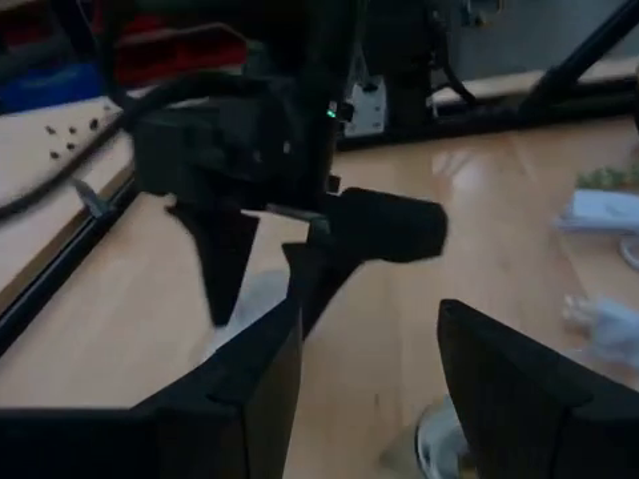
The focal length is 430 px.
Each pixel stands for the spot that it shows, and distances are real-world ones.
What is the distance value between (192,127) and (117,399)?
232 mm

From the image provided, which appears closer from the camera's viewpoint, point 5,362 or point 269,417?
point 269,417

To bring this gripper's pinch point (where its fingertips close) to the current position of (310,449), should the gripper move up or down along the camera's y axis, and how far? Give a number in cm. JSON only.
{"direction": "down", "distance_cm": 10.3}

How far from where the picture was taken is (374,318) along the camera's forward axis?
12.64 inches

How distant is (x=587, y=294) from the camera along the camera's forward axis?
296 millimetres

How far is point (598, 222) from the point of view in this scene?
0.319 metres

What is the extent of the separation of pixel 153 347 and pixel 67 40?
359.6 cm

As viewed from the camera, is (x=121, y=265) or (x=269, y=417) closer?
(x=269, y=417)

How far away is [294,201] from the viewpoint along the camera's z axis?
222mm

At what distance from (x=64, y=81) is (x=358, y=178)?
3002mm

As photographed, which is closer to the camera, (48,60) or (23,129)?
(23,129)

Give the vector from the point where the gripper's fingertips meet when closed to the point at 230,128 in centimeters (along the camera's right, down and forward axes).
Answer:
(-4.9, -6.5, 6.7)

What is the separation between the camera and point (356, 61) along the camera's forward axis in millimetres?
223

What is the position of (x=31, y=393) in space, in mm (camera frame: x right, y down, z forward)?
(-224, 119, 336)

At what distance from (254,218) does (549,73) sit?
0.394 m

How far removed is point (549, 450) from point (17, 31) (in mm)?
3978

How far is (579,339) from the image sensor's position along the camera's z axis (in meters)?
0.270

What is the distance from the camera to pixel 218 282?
262 millimetres

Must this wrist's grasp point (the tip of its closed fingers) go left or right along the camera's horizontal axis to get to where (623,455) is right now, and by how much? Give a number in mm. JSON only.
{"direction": "right", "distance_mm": 22}

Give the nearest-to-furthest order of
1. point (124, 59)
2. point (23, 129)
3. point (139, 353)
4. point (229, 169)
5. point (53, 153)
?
point (229, 169) → point (139, 353) → point (53, 153) → point (23, 129) → point (124, 59)

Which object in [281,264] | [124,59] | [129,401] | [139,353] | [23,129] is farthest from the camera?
[124,59]

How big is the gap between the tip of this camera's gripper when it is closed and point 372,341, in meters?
0.205

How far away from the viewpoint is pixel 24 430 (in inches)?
1.40

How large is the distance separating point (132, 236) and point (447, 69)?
409mm

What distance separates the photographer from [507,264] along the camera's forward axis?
336 mm

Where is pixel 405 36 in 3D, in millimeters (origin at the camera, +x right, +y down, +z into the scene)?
(91, -215, 454)

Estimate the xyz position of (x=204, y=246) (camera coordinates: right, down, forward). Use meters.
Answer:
(-0.067, 0.004, 0.254)
